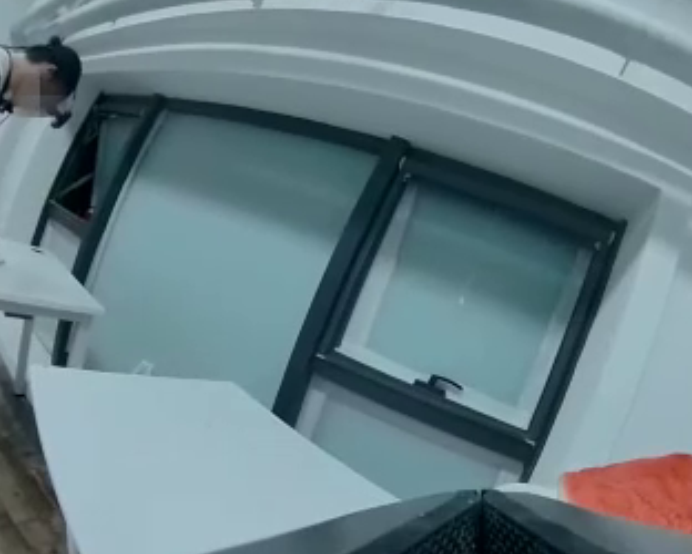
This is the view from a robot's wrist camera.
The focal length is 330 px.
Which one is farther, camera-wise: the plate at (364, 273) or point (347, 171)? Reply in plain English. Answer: The camera can't see the plate from here.
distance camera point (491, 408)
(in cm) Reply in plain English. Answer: About 101.0cm.
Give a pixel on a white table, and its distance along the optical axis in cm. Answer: (182, 444), 64.7cm
